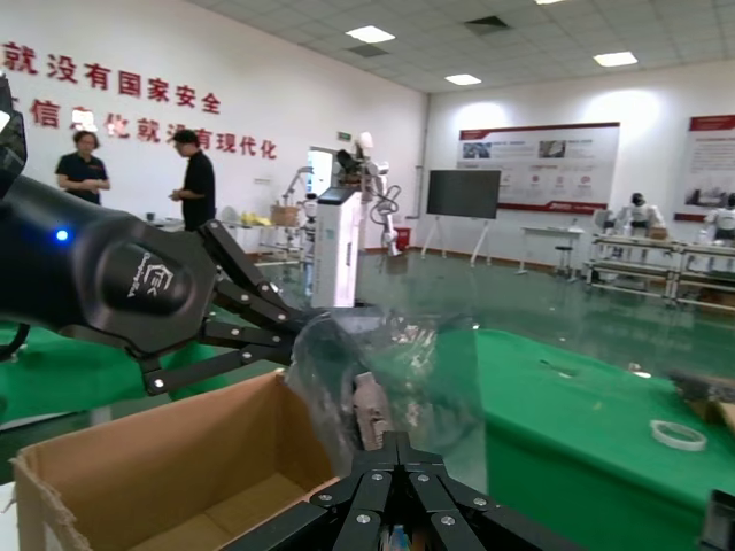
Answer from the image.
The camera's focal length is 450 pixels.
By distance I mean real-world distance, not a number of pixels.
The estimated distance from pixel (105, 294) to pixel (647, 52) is 7.21 m.
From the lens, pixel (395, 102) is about 7.90 m away.
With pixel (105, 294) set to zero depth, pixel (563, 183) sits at 6.64 m.
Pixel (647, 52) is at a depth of 5.69 m.
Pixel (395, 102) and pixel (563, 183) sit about 3.17 m from each other.
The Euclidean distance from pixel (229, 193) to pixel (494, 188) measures 4.02 m.
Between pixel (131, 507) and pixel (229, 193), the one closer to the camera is pixel (131, 507).
